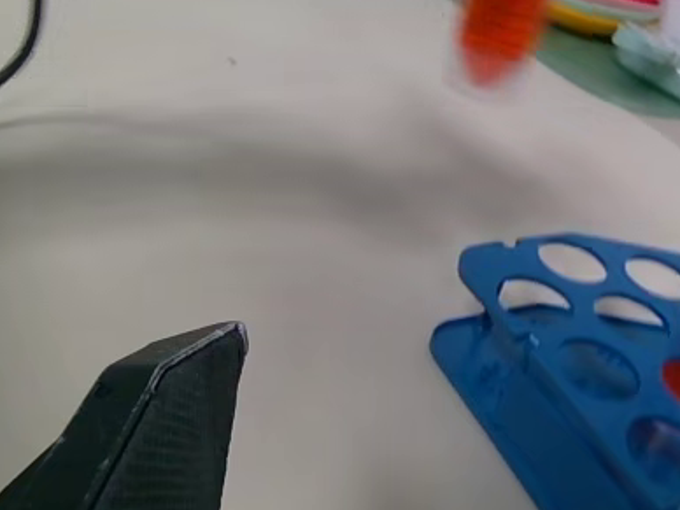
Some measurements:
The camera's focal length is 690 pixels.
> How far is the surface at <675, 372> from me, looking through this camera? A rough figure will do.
Approx. 214mm
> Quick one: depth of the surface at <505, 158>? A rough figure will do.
Approx. 410mm
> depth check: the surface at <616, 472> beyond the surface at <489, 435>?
No
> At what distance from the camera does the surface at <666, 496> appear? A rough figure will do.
Approx. 170mm
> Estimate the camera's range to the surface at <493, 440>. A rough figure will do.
Approx. 231mm
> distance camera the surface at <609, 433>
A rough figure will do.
Approx. 185mm
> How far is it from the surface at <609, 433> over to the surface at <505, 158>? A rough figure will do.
Approx. 251mm
